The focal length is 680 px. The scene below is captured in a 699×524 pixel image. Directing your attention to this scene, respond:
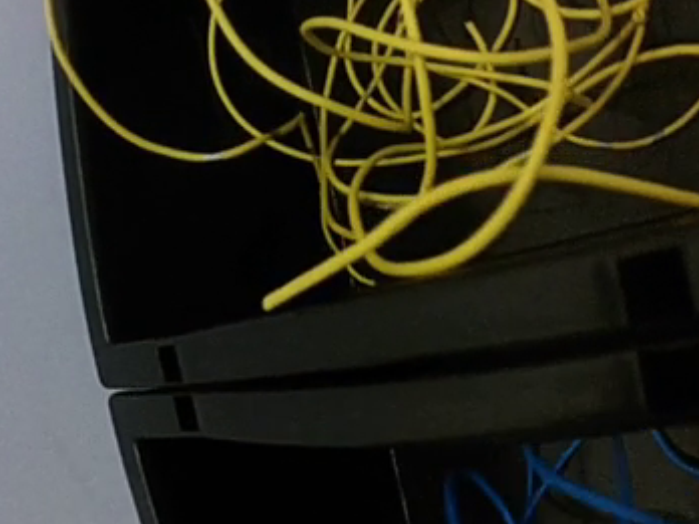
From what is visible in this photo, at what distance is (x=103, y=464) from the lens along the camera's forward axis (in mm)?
280

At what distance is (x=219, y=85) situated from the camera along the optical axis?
17.0 cm

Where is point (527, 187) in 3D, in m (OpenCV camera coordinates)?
(0.020, -0.008, 0.075)

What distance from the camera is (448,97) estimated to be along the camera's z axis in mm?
156

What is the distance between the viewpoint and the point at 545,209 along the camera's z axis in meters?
0.15

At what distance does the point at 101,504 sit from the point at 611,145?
0.25 m

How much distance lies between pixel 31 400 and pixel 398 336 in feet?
0.78

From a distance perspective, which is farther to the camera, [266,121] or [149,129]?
[266,121]

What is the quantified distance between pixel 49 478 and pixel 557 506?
211mm

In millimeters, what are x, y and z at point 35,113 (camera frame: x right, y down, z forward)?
(-150, -69, 294)

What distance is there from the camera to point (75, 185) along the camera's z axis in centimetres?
14.3

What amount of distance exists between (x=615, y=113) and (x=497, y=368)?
0.270 feet

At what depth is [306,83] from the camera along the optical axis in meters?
0.19

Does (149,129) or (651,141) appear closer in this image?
(651,141)

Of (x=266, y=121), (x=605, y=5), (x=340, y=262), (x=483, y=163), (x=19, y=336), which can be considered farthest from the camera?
(x=19, y=336)

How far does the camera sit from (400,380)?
0.09m

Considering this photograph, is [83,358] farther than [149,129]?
Yes

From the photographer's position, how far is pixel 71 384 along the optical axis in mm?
280

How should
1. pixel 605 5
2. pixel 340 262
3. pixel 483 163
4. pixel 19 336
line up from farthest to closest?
pixel 19 336 → pixel 483 163 → pixel 605 5 → pixel 340 262

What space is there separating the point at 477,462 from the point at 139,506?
3.34 inches

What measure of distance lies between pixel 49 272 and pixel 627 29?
0.840 feet

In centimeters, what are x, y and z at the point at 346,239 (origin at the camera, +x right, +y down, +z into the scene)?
(-0.1, -0.6, 18.1)

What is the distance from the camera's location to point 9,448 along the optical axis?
25.3 centimetres
